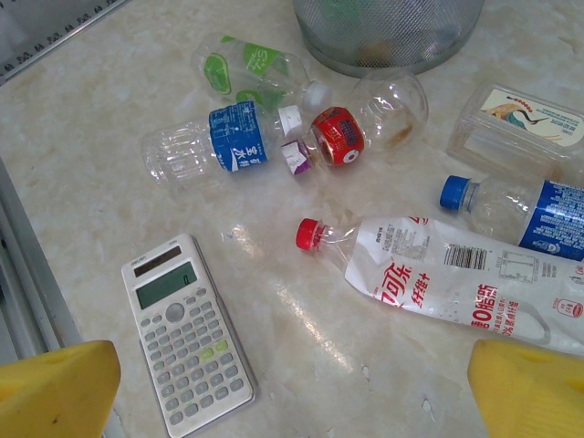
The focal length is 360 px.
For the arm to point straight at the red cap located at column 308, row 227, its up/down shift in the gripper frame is 7 centimetres down.
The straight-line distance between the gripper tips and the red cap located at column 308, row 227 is 23 centimetres.
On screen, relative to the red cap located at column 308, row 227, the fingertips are lower.
